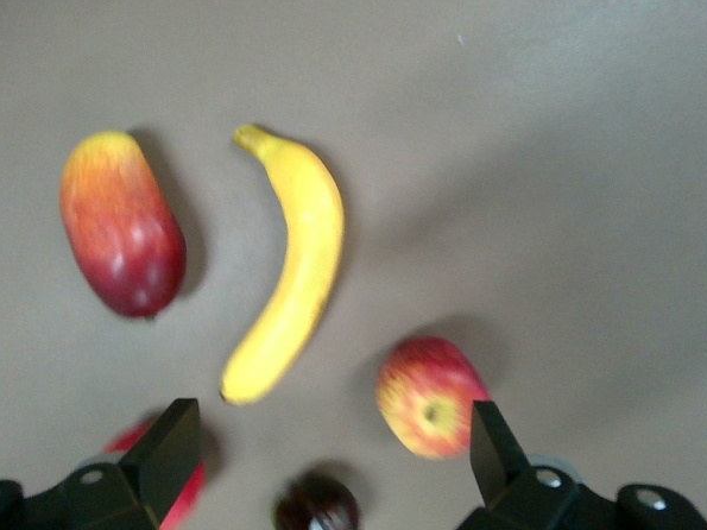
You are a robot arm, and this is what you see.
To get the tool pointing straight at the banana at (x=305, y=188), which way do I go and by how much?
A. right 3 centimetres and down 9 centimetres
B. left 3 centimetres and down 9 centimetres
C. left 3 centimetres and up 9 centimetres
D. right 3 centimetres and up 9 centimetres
C
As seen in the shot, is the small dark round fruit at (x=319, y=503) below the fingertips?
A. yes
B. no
A
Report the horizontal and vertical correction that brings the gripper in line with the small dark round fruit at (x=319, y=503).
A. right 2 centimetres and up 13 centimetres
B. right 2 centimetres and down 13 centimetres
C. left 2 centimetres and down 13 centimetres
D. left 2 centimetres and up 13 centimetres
C
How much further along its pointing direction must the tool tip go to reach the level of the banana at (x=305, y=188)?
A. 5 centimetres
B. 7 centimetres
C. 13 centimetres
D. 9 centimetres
C
